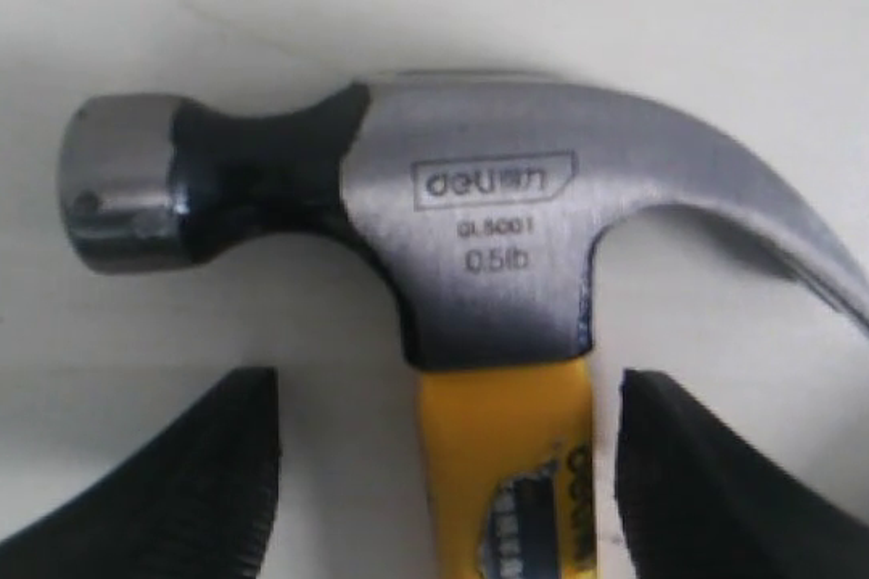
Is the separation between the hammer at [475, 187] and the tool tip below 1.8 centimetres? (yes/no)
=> no
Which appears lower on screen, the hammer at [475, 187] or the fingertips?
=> the fingertips
